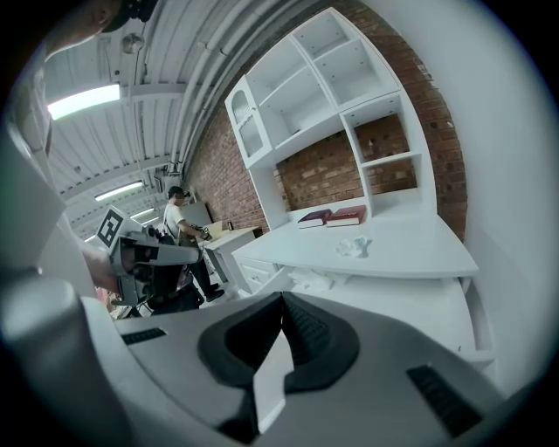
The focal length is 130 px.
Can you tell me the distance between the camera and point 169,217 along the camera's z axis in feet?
4.168

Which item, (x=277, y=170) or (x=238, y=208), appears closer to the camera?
(x=277, y=170)

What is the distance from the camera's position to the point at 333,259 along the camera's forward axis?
0.375 m

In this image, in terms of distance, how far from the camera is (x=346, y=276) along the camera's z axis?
41.8cm

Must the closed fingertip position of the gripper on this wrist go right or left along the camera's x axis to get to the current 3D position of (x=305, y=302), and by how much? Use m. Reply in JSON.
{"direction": "right", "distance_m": 0.024}

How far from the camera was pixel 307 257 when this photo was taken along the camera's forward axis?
44.2cm

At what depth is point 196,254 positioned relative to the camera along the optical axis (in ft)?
0.612

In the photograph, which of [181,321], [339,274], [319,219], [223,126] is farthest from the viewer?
[223,126]

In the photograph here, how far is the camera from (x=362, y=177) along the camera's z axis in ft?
1.651

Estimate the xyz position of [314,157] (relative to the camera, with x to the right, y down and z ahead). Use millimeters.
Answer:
(243, -514, 899)

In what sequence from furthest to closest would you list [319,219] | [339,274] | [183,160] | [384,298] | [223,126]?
[183,160], [223,126], [319,219], [339,274], [384,298]

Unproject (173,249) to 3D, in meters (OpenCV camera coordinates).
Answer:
(-0.160, 0.034, 0.161)

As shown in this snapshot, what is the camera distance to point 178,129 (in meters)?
1.430

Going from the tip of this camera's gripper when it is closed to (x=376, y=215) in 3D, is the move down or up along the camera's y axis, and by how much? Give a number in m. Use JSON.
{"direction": "up", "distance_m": 0.107}

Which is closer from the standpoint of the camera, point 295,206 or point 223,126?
point 295,206

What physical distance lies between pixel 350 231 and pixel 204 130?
2593 millimetres

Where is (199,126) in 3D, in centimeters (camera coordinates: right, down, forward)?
(-135.3, -166.3, 165.3)

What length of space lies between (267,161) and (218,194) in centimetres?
153.8

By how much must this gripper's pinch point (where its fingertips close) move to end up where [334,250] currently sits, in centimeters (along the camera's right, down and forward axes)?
(18.6, 2.8, 31.9)

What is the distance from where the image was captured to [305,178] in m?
1.015

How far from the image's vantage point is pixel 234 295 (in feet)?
5.269

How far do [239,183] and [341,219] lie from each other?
1.406 metres

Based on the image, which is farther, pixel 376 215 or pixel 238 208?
pixel 238 208

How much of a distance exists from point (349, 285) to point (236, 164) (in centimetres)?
169.4

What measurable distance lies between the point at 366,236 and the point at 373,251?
0.111m

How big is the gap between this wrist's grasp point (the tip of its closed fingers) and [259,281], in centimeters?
63.9

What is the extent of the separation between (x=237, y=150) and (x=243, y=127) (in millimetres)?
682
